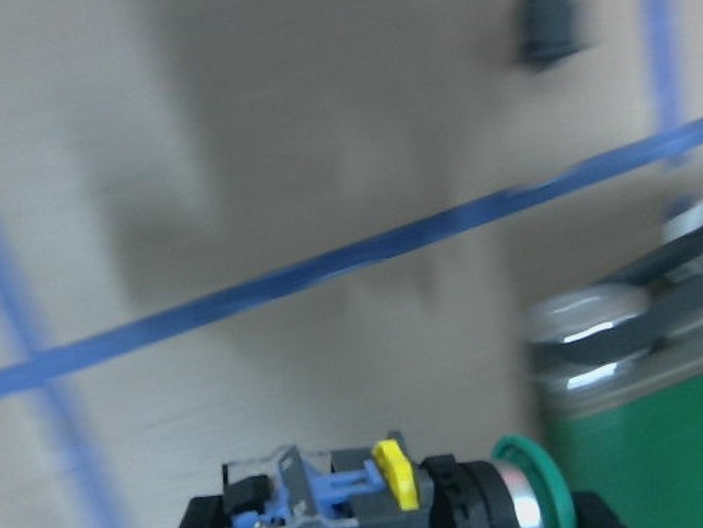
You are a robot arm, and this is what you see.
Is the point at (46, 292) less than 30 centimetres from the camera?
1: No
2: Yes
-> 2
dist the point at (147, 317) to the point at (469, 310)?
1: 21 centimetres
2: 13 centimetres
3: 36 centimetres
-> 2
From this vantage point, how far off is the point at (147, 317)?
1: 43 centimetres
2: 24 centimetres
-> 2
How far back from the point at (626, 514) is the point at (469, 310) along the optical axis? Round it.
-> 4 centimetres
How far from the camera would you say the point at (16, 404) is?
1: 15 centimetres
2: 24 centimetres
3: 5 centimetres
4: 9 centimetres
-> 2
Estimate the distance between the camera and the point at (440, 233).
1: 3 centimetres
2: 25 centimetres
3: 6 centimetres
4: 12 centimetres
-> 2
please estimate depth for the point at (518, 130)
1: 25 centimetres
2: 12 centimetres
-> 1
